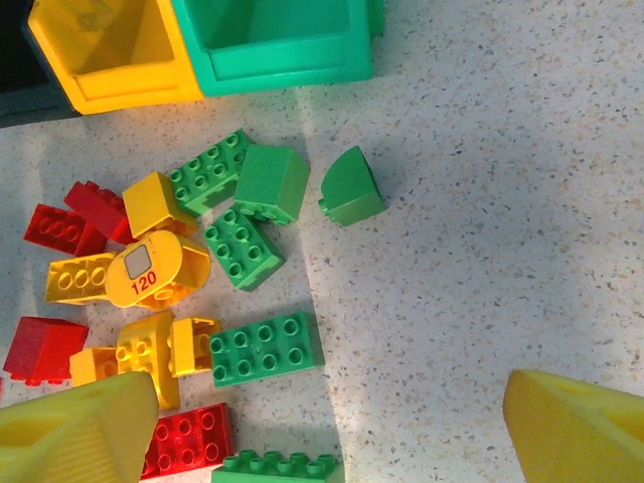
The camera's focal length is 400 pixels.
Query: Which vertical rule-of-thirds line is the yellow bin at [121, 96] farther from: left or right?
Result: right
Query: If this photo were flipped top-to-bottom, on which side would the yellow bin at [121, 96] appear, right or left?
Result: left
